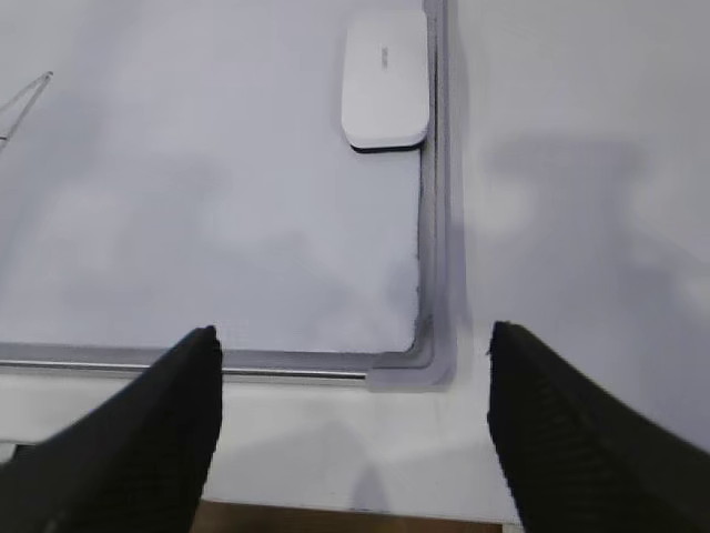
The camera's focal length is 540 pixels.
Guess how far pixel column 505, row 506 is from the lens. About 0.28 metres from the camera.
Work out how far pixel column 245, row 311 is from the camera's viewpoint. 0.35 metres or so.
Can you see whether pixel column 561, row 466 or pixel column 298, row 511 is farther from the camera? The more distant is pixel column 298, row 511.
